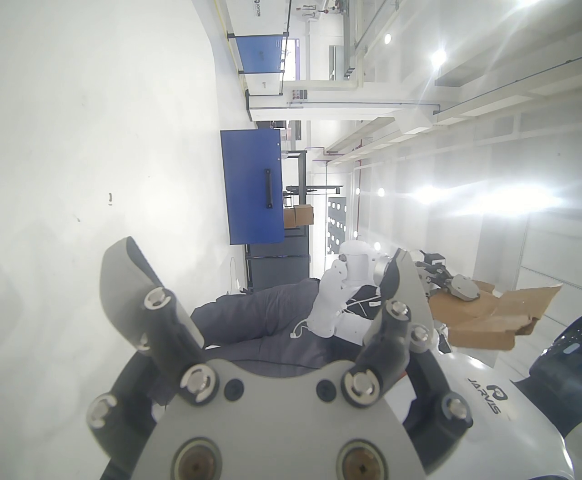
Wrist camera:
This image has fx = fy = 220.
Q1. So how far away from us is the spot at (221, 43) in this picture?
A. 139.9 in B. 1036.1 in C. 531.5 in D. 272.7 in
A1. A

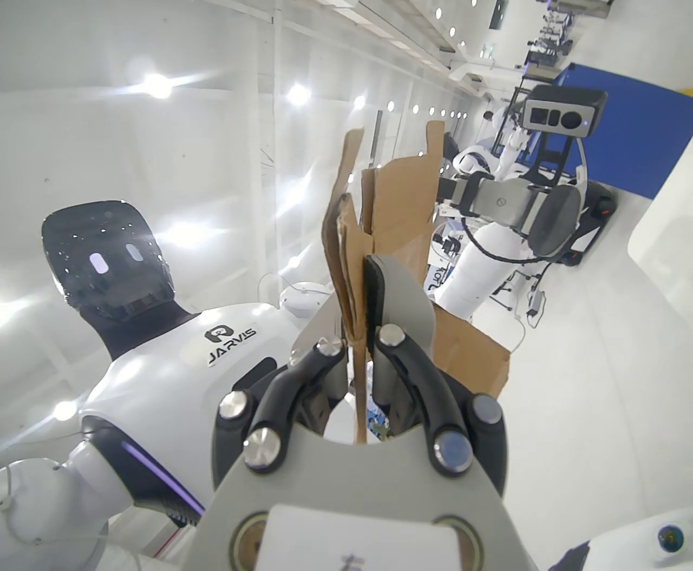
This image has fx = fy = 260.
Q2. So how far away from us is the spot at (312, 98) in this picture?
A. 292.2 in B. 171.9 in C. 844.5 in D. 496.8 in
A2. B

